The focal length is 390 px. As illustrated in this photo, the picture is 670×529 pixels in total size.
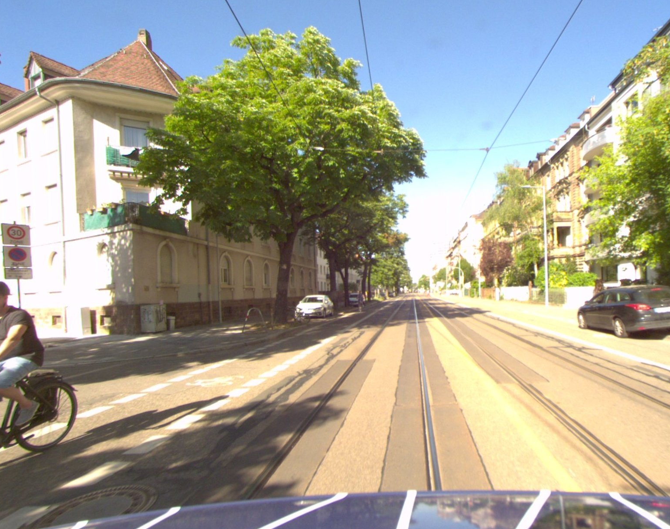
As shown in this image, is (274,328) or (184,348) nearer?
(184,348)

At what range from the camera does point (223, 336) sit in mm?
16278

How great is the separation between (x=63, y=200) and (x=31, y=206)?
10.6ft

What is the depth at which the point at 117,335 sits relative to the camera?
1688 centimetres

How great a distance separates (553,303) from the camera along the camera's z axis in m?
25.3

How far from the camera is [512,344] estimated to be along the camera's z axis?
35.6ft

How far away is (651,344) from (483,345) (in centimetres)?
493

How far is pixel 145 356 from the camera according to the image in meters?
12.4

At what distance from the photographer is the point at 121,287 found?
16687mm

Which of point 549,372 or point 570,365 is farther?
point 570,365

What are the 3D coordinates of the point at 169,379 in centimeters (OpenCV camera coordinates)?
(-343, 251, 925)

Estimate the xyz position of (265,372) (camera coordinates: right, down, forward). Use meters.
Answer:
(-1.42, 2.37, 8.86)

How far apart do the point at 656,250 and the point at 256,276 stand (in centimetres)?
2243

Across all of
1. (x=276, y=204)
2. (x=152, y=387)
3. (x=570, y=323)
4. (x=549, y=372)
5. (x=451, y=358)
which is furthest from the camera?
(x=276, y=204)

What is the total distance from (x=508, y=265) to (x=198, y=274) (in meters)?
44.2

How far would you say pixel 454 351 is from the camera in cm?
1013

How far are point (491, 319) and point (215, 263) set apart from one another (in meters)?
14.9

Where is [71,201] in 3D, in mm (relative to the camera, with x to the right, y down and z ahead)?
(-10533, -2492, 19149)

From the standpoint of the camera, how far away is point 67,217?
761 inches

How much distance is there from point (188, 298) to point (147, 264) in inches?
122

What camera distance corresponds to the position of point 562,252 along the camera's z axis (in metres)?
34.6

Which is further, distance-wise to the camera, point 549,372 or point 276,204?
point 276,204

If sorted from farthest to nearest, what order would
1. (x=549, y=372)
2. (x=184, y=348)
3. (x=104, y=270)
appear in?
1. (x=104, y=270)
2. (x=184, y=348)
3. (x=549, y=372)
